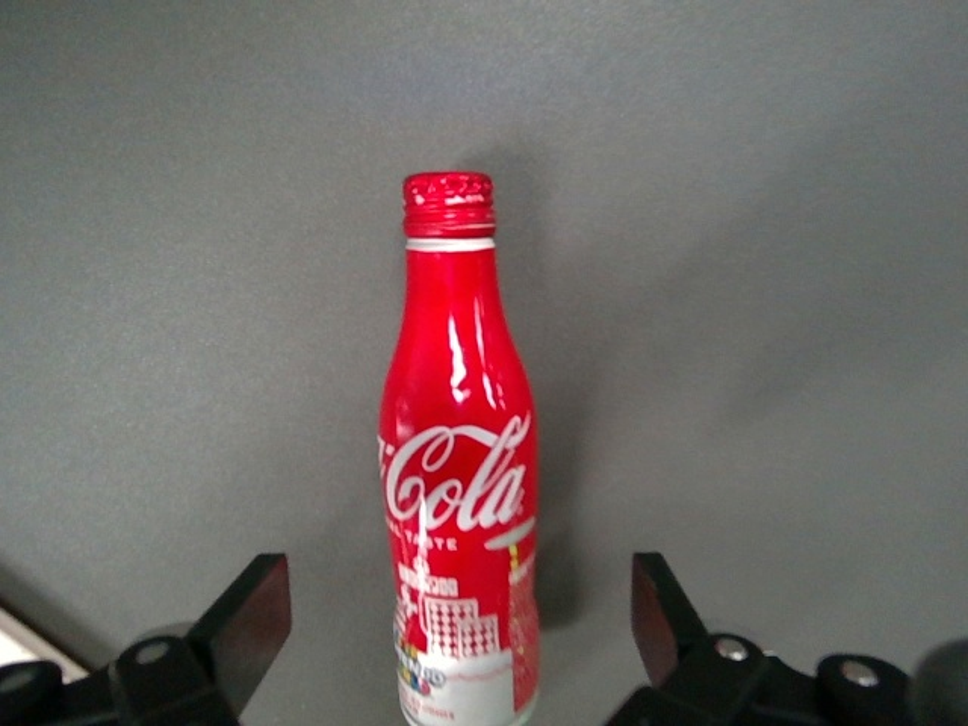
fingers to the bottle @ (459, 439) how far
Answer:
Approximately 3.3cm
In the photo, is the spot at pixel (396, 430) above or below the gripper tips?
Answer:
Above
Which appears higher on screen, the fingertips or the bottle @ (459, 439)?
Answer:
The bottle @ (459, 439)
